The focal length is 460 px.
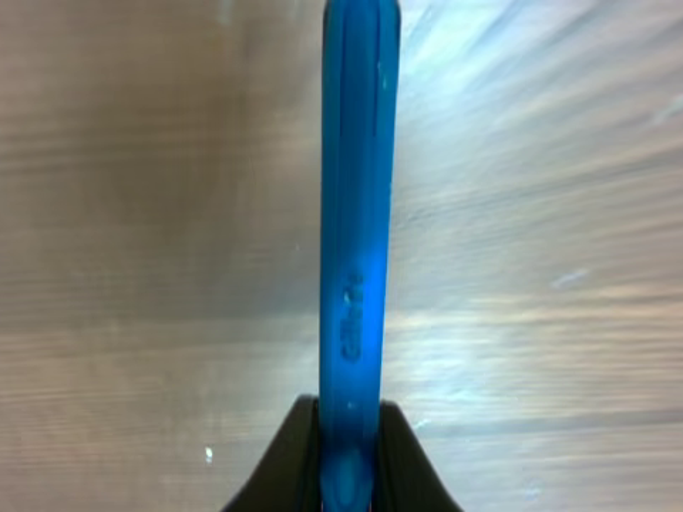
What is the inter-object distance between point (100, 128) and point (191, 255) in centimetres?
6.2

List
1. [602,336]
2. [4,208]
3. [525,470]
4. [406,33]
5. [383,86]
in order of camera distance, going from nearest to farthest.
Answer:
[383,86], [406,33], [4,208], [602,336], [525,470]

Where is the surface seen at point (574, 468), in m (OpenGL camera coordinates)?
(0.130, -0.119, -0.255)

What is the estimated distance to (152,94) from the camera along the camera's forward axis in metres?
0.179

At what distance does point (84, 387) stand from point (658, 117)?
0.287 meters

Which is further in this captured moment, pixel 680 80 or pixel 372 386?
pixel 680 80

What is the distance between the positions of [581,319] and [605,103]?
0.099 metres

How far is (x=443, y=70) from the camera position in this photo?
17.8 centimetres

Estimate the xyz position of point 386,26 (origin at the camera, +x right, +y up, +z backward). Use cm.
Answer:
(0.6, 3.1, -6.3)

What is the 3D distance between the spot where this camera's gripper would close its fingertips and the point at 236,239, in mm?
122

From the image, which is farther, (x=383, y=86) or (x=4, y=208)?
(x=4, y=208)

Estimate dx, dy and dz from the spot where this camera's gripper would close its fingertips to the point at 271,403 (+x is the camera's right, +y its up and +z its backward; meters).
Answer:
(-0.035, -0.041, -0.139)

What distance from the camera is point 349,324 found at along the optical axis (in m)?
0.070

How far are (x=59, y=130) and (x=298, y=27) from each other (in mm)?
103

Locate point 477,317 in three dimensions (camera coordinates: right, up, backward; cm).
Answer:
(6.4, -2.9, -21.8)

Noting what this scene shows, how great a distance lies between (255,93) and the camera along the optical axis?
0.179 meters

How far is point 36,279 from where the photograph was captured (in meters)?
0.206

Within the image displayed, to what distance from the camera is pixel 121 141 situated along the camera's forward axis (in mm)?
185

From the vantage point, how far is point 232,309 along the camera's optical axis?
214 mm

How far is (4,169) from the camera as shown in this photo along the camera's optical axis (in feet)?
0.617

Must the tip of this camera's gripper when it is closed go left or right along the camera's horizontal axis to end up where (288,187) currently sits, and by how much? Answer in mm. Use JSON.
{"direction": "left", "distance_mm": 21}

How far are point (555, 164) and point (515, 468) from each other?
168 millimetres

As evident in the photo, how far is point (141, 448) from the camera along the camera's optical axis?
24.3cm

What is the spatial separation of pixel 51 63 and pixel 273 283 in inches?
4.79

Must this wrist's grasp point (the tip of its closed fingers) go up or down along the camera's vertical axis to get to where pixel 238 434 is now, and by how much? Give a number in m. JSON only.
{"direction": "down", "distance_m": 0.059}

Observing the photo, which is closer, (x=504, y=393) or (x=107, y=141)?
(x=107, y=141)

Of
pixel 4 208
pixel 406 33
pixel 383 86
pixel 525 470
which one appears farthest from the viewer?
pixel 525 470
